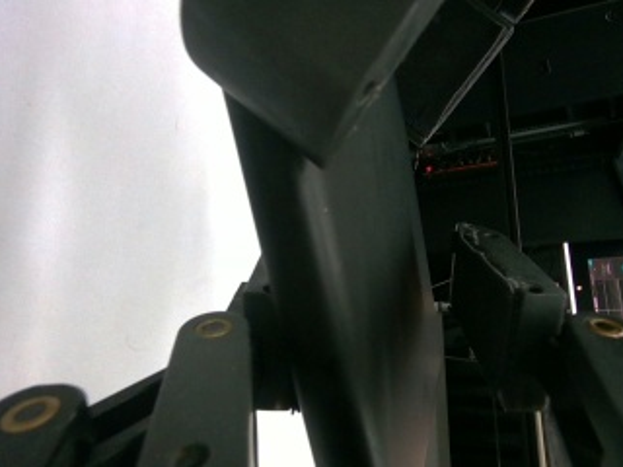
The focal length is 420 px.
* **the spot at pixel [145, 203] distance from viewpoint:** 196 mm
* **the spot at pixel [326, 302] distance from viewpoint:** 54 mm
* **the spot at pixel [59, 189] distance from viewpoint:** 164 mm
* **the spot at pixel [113, 174] distance from viewpoint:** 184 mm
